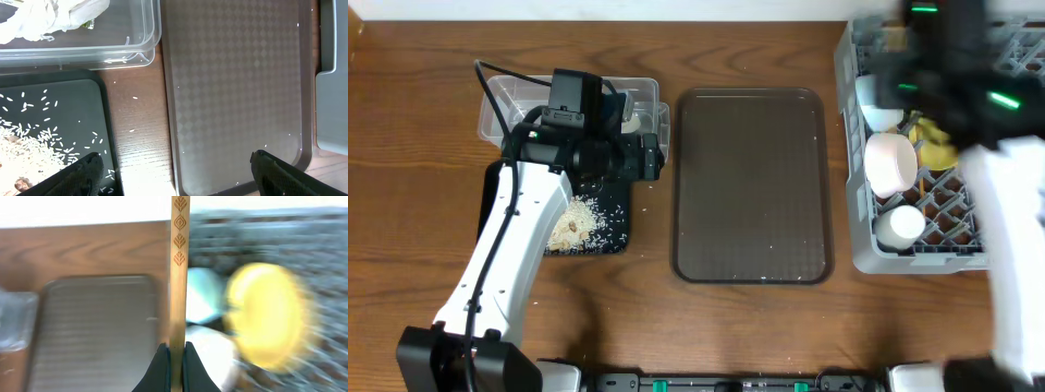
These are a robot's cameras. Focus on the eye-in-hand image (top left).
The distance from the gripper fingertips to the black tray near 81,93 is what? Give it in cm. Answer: 18.3 cm
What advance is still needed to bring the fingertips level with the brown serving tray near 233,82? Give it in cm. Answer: 21.5 cm
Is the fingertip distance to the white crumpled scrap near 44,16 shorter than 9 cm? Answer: no
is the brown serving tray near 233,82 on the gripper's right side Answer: yes
